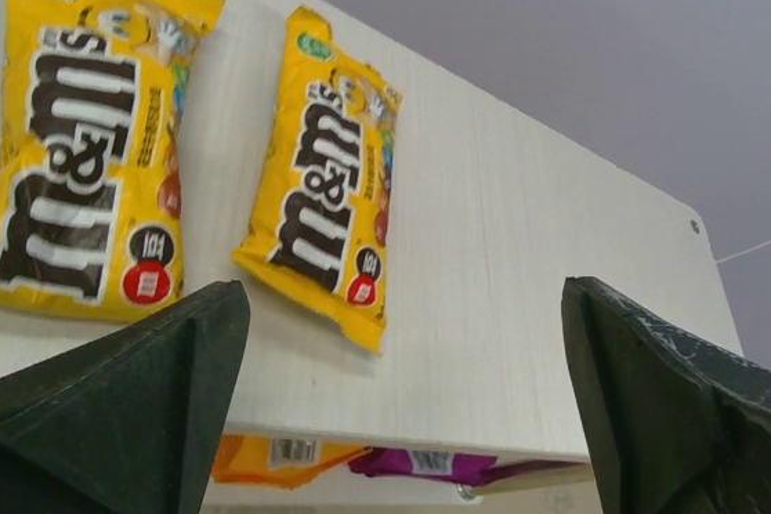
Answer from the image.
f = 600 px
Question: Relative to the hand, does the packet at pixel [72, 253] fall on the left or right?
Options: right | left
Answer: left

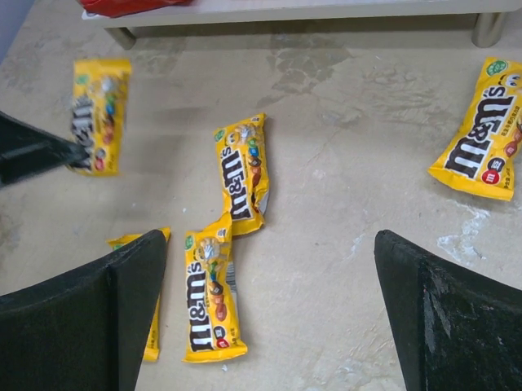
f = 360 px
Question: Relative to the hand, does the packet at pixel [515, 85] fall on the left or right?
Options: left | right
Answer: right

